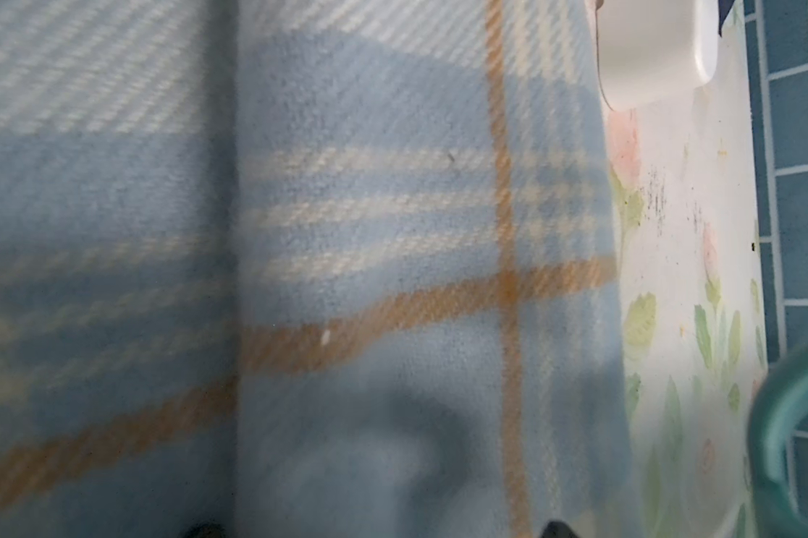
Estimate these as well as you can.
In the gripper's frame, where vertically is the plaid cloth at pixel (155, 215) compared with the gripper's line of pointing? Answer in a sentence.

In end-effector coordinates, the vertical delta from the gripper's pointing axis to the plaid cloth at pixel (155, 215) is 0.057 meters up.

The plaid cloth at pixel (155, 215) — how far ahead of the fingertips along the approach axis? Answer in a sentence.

The remaining forward travel before the fingers are even with the plaid cloth at pixel (155, 215) is 0.013 meters.

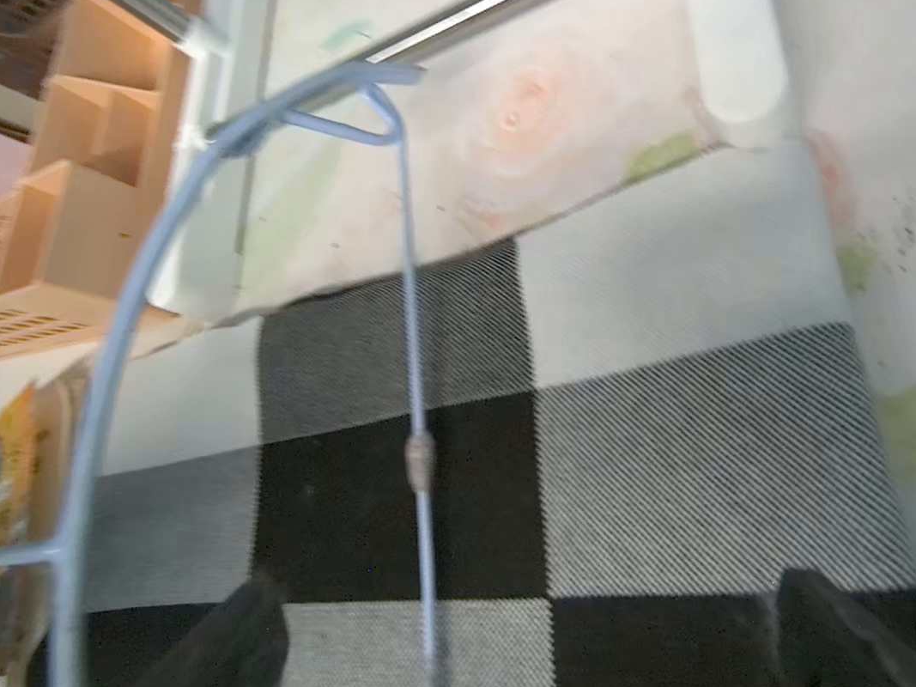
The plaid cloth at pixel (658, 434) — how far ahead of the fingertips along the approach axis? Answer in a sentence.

The remaining forward travel before the fingers are even with the plaid cloth at pixel (658, 434) is 0.111 meters.

